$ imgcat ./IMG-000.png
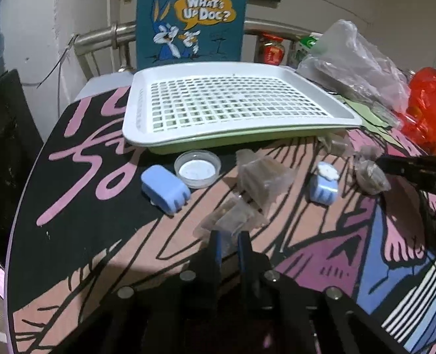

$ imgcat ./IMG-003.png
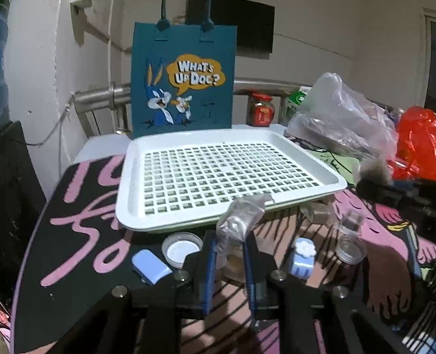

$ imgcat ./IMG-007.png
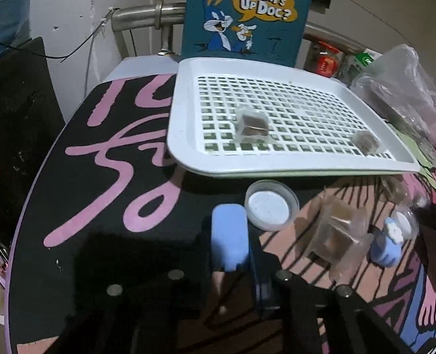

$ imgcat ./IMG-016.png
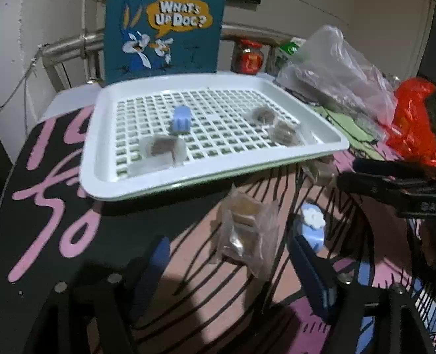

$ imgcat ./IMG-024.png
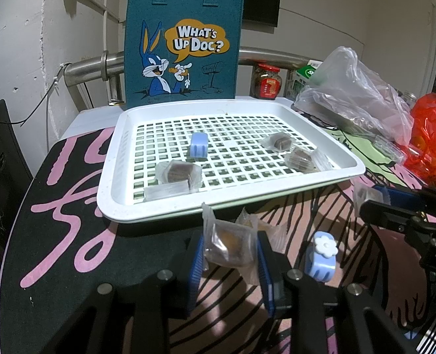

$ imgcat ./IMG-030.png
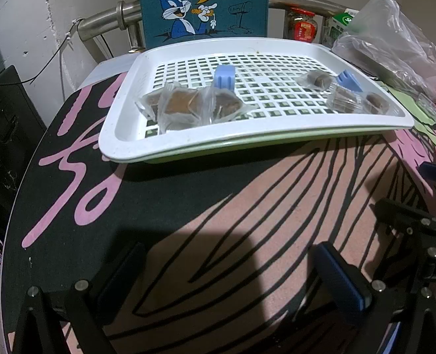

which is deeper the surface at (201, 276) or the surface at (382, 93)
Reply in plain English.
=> It's the surface at (382, 93).
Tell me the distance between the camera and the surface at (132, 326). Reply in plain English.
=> I'd estimate 83 mm.
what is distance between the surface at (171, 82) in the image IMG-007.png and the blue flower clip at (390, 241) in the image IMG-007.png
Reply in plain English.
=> Just about 330 mm.
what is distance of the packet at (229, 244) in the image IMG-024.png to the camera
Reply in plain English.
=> That's 108 mm.
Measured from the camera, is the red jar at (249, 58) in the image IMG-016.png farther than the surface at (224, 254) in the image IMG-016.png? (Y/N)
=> Y
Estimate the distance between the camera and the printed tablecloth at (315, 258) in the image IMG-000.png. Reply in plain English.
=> I'd estimate 130 mm.
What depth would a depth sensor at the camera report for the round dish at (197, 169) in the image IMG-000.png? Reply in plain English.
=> The depth is 188 mm.
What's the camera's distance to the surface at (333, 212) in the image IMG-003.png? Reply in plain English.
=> Looks like 255 mm.
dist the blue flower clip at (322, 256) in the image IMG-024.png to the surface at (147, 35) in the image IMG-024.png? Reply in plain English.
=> They're about 465 mm apart.
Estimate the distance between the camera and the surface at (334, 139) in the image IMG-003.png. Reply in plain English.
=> 440 mm.
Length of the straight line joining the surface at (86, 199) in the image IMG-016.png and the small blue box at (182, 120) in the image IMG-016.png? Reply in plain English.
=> 131 mm or so.
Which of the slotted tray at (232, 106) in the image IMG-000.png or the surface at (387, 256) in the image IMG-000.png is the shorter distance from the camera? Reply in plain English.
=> Closer: the surface at (387, 256) in the image IMG-000.png
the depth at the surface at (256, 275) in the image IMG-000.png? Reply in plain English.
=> The depth is 80 mm.
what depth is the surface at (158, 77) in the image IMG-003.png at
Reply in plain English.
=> Approximately 422 mm.
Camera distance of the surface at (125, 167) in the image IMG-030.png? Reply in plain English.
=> About 156 mm.
